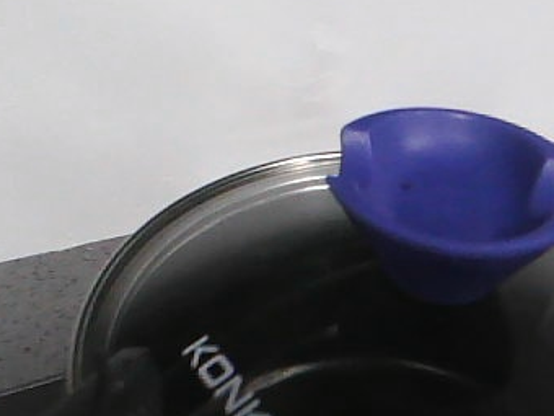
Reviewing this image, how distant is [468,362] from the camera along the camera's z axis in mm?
177

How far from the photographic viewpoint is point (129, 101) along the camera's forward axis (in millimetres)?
428

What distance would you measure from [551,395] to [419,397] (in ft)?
0.10

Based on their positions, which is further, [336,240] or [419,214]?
[336,240]

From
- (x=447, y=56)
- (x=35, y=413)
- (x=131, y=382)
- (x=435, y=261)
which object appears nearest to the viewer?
(x=131, y=382)

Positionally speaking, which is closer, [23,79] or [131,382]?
[131,382]

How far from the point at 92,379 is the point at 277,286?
0.10m

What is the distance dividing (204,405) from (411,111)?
0.276 feet

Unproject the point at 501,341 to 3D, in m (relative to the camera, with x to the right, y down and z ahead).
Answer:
(0.052, 0.031, 0.185)

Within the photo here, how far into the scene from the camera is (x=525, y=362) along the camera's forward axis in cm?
18.0

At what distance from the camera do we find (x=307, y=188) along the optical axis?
0.820ft

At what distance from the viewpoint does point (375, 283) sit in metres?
0.20

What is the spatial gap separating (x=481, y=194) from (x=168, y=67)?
271 millimetres

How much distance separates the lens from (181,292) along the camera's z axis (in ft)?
0.65

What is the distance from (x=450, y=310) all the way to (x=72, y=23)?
27.1 cm

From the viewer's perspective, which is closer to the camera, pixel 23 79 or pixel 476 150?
pixel 476 150

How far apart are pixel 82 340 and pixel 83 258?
0.27 meters

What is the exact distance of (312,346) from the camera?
178 mm

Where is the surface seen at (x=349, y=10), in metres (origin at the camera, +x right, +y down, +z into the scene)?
(0.041, -0.113, 0.455)

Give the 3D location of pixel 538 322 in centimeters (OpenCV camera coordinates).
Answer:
(6.5, 2.8, 19.5)

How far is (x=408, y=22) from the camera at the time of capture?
0.48 meters

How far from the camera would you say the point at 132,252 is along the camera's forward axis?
0.22 metres

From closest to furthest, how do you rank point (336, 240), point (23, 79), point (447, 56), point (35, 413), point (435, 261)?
point (435, 261)
point (336, 240)
point (35, 413)
point (23, 79)
point (447, 56)
